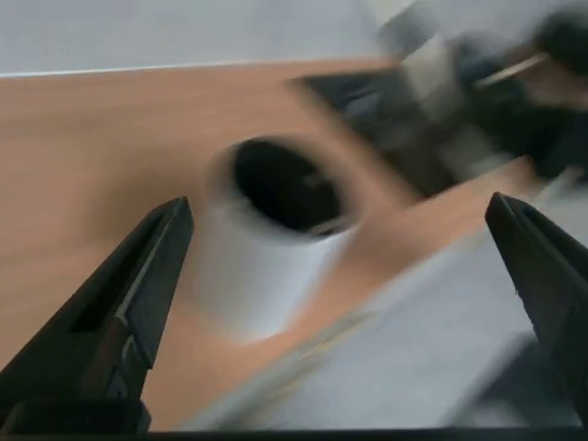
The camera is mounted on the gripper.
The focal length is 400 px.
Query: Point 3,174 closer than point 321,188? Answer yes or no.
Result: No.
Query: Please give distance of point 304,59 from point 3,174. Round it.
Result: 30 inches.
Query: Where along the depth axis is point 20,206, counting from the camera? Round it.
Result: 19 inches.
